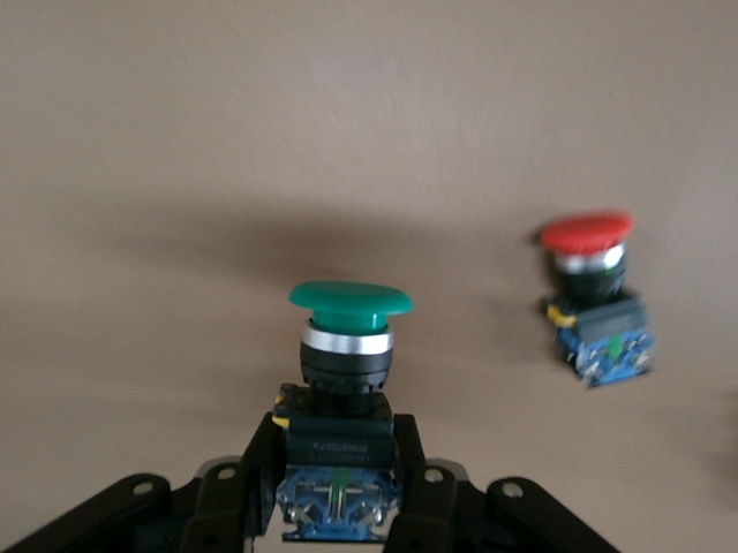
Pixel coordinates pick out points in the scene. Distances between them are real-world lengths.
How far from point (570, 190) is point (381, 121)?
9.7 centimetres

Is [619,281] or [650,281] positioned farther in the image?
[650,281]

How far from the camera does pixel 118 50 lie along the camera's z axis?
194 mm

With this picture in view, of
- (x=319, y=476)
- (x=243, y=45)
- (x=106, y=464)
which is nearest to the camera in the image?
(x=319, y=476)

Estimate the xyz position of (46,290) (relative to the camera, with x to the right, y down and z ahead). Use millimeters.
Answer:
(-160, 6, 218)

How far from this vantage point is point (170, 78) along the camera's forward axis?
0.647ft

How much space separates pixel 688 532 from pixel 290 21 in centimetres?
35.5

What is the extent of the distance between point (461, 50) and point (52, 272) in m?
0.221

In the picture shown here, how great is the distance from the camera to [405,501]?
113mm

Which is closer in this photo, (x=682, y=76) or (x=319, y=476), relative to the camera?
(x=319, y=476)

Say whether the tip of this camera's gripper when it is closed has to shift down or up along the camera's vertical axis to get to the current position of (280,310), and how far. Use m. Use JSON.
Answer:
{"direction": "up", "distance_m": 0.044}

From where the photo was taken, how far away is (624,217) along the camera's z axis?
0.218 m

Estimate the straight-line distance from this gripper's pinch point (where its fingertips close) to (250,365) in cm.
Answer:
8.5

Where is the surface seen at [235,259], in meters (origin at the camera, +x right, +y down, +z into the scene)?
(-0.066, -0.009, 0.217)

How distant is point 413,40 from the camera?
19.7 cm

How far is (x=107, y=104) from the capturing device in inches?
7.83

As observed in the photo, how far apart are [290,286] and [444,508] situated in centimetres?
14.0

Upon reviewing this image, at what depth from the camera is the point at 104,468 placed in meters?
0.241

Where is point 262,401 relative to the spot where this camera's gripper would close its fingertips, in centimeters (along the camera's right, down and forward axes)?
(-4.7, 0.5, 7.1)

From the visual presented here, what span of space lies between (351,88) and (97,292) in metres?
0.158

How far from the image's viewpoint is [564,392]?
240 millimetres

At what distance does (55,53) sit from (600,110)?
246 mm

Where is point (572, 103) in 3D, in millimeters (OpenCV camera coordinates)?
(93, -81, 205)

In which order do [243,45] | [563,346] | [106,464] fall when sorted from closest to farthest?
[243,45], [563,346], [106,464]

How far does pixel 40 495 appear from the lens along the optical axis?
9.60 inches

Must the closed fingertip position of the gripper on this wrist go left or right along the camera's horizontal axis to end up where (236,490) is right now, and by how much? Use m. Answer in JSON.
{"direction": "left", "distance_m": 0.023}

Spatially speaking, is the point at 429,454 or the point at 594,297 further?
the point at 429,454
